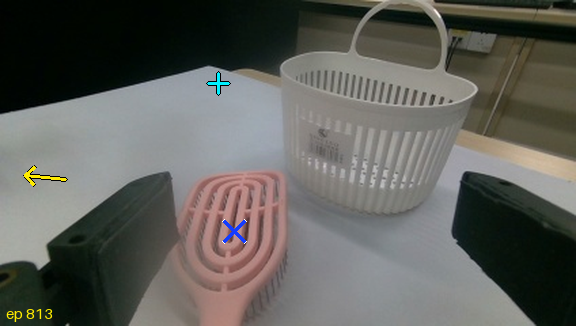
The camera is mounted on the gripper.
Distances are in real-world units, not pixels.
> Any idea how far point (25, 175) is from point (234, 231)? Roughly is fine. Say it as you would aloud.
two hundred thirty-eight millimetres
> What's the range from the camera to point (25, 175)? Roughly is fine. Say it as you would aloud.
two hundred eighty millimetres
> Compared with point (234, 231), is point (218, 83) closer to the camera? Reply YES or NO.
NO
